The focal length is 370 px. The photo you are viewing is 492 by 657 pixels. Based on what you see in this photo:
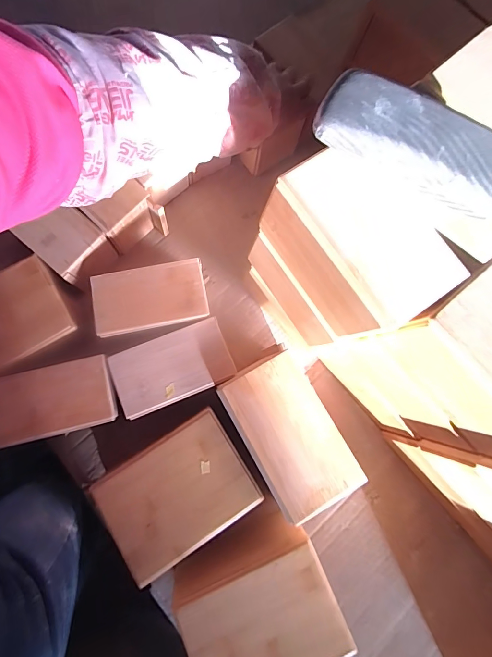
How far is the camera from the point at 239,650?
0.436m

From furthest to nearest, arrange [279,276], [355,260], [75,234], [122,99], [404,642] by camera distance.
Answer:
1. [404,642]
2. [75,234]
3. [279,276]
4. [355,260]
5. [122,99]

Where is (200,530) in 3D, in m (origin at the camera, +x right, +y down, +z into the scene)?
(-0.056, 0.221, 0.445)

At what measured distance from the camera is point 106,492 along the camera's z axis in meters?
0.433

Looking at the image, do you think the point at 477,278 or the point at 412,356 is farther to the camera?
the point at 412,356

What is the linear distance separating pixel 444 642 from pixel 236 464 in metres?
0.368

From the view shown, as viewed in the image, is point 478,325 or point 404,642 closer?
point 478,325

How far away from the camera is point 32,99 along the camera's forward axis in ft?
0.532

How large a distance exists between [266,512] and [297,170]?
17.76 inches

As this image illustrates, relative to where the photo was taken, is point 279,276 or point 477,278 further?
point 279,276

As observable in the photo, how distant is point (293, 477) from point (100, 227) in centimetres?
38.6

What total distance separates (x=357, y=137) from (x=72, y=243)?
0.367 meters

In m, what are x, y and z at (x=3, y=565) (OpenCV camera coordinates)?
(-0.180, 0.171, 0.275)

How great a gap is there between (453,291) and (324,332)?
0.132 meters

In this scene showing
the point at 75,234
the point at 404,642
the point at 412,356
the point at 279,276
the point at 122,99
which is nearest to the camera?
the point at 122,99

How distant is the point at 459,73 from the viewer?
0.320m

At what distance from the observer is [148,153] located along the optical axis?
10.66 inches

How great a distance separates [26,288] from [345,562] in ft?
1.824

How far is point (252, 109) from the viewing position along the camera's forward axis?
1.170ft

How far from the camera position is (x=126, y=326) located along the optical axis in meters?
0.455

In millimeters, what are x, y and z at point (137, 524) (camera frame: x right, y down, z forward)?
(-126, 216, 437)

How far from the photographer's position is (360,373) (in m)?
0.498

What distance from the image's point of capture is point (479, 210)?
0.931 feet
